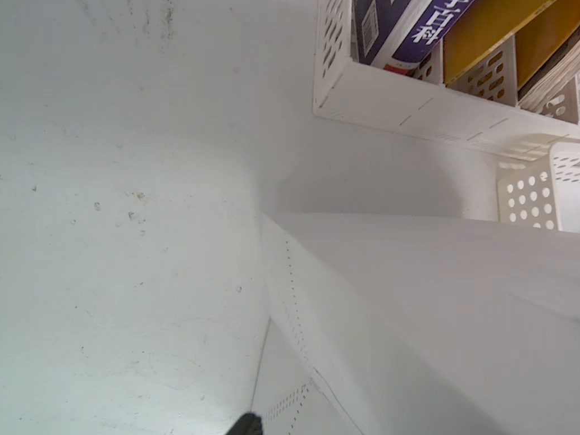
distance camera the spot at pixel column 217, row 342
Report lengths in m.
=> 0.310 metres
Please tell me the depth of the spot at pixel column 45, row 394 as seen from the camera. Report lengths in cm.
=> 28.7 centimetres
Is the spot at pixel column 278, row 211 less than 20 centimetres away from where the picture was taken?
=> No
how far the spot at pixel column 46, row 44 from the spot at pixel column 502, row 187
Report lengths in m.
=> 0.413 metres
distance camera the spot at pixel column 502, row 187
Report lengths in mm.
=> 374 millimetres
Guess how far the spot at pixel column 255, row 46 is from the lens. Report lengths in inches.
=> 13.8 inches
